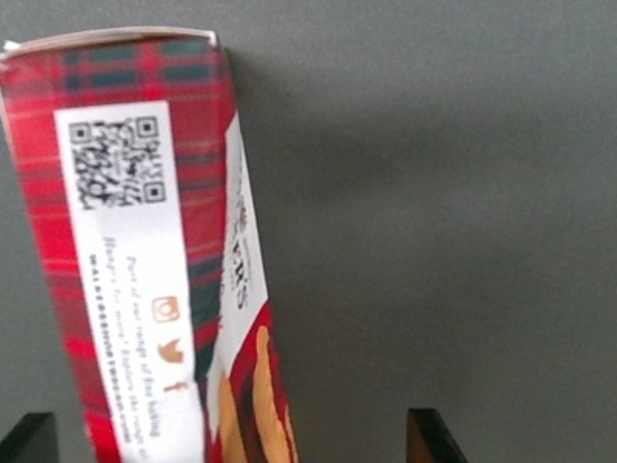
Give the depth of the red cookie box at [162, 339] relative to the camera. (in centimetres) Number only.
10.6
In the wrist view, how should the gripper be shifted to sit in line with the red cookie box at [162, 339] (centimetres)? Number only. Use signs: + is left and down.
(+0.8, -4.1)
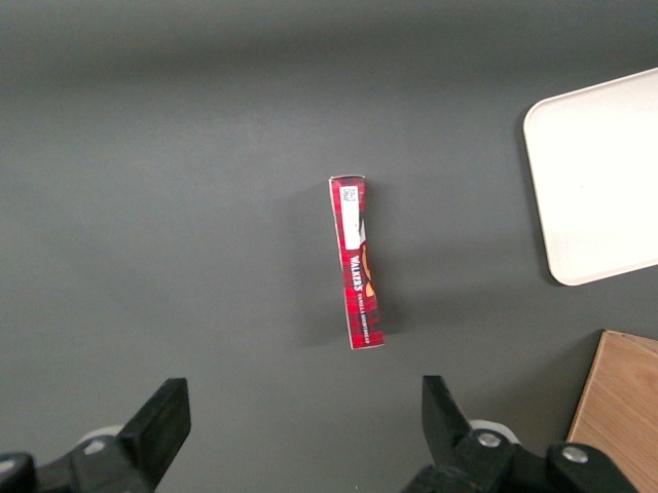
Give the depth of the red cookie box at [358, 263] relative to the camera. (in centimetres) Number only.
46.7
